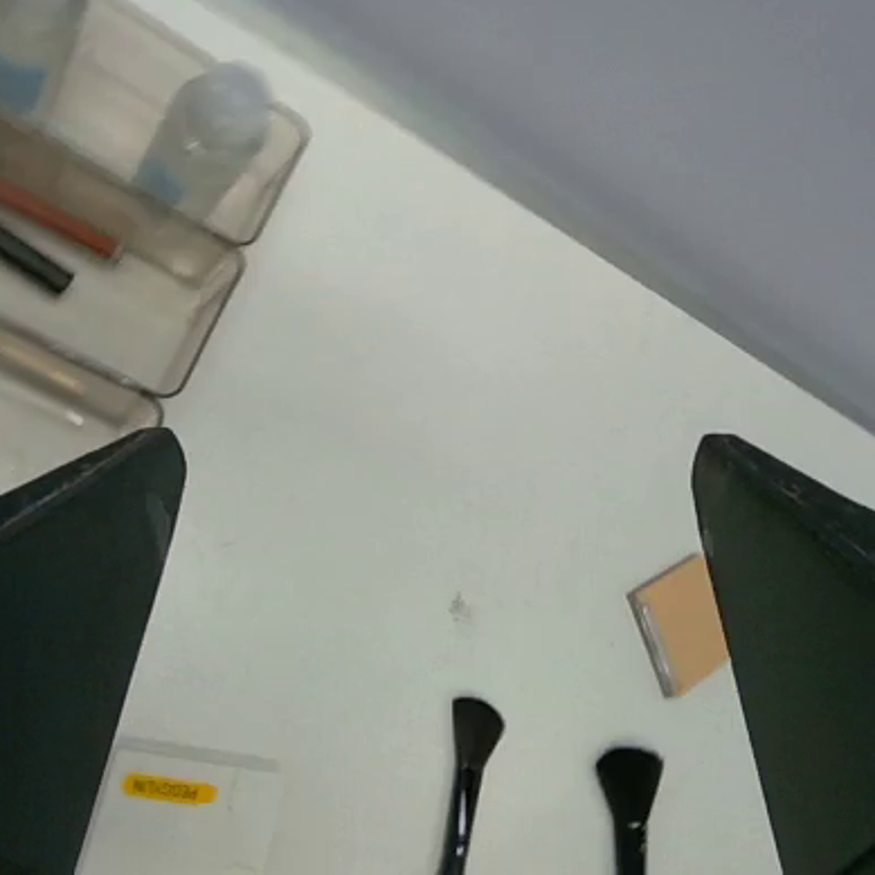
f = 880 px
(1) Say the tan square compact is blown rightward. Does it drift toward the middle or the edge of the image?
Solution: the edge
(2) Compared with the spot now at the image centre, does the tan square compact slip out of the picture later or earlier when the camera turns right?
Solution: later
